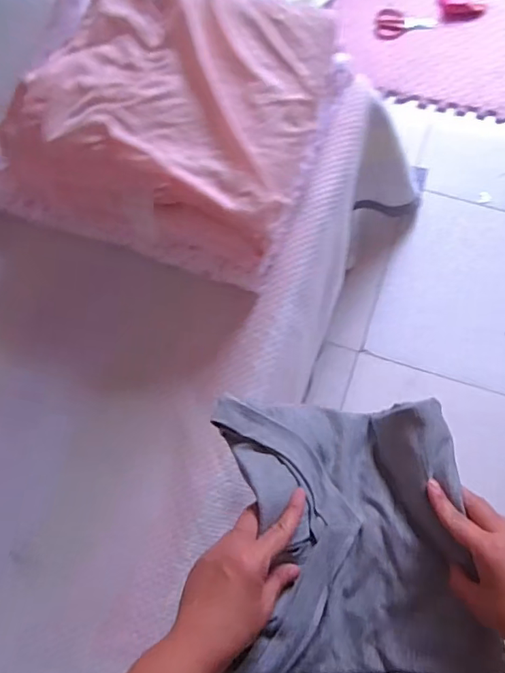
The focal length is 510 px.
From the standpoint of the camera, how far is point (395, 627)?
0.467 m

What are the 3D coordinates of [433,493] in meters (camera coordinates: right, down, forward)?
(0.174, 0.150, 0.462)

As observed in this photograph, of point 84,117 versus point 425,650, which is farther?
point 84,117

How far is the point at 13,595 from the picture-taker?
2.912ft

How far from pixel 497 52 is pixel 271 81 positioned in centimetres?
120.6

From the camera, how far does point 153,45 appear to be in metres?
0.825

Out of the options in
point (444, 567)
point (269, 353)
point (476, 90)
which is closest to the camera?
point (444, 567)

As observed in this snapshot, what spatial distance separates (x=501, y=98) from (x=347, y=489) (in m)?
1.479

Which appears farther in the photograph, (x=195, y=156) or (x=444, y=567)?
(x=195, y=156)

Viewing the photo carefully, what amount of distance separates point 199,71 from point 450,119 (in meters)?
1.057

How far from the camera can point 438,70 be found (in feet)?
5.207

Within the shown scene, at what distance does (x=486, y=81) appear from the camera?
1523 millimetres

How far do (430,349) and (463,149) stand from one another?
0.658 meters

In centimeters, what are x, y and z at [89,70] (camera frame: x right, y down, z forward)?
(-24.2, -40.6, 83.5)

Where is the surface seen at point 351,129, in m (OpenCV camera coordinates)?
(0.204, -0.415, 1.019)

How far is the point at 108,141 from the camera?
800mm

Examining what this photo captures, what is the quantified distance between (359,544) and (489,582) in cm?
13.1

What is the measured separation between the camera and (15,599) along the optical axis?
2.902 feet

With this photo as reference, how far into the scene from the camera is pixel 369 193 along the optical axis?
50.57 inches

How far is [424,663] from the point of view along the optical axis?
45.1 cm

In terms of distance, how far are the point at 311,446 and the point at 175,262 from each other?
0.486 m

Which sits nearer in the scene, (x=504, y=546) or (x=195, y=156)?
(x=504, y=546)

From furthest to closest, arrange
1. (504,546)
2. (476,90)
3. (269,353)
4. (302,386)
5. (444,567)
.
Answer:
(476,90) > (302,386) > (269,353) > (444,567) > (504,546)
